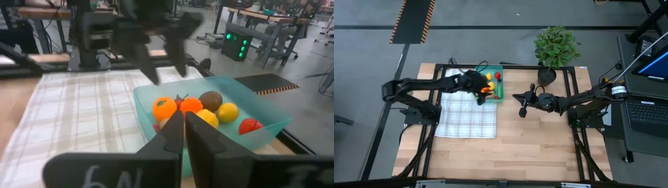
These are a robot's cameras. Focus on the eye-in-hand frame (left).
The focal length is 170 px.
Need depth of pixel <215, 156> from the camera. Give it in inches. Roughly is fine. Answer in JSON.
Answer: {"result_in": 2}
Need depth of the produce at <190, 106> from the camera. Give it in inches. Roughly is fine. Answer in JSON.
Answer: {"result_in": 14}
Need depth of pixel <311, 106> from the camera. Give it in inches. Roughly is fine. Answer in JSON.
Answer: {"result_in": 84}
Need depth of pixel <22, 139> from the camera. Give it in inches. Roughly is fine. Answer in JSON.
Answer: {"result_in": 12}
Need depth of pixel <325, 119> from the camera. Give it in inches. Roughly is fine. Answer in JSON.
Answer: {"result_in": 75}
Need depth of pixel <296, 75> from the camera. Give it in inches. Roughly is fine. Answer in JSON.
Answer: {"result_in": 117}
